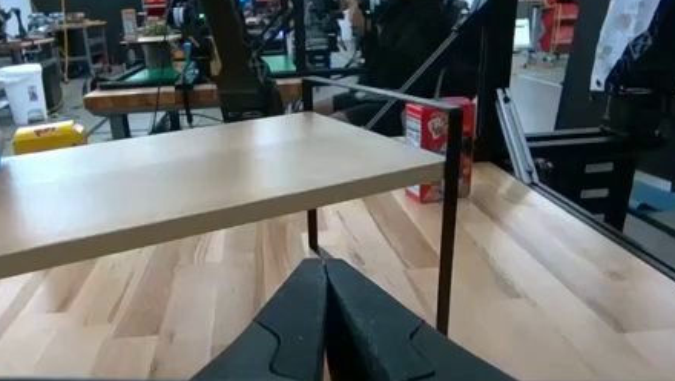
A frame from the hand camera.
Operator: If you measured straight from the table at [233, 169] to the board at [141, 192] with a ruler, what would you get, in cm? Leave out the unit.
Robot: 6.3
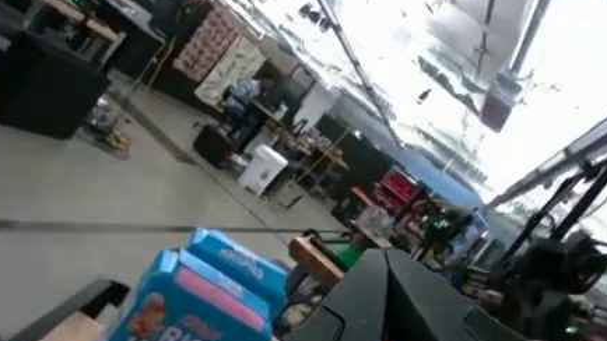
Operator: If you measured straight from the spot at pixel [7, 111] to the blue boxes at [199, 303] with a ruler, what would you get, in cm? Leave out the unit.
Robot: 333.5
